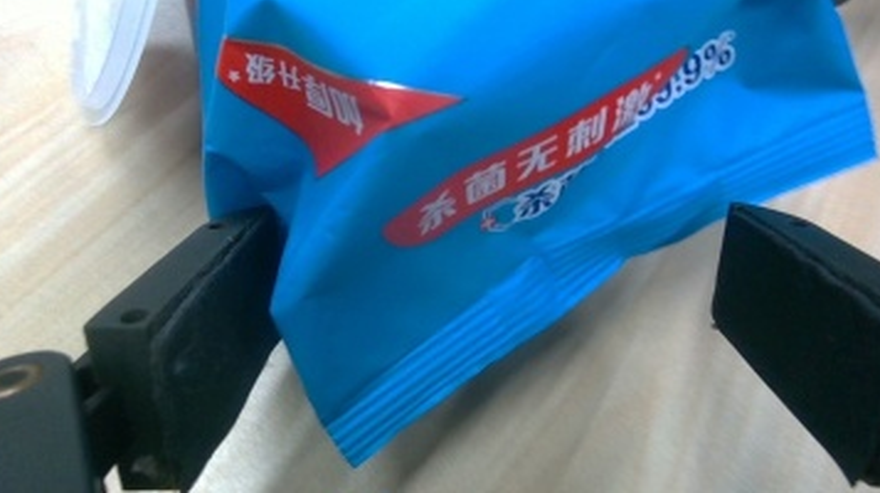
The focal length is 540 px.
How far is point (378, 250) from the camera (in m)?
0.075
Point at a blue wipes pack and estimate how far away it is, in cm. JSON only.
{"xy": [513, 80], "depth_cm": 6.8}
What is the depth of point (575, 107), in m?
0.075
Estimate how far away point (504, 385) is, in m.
0.117
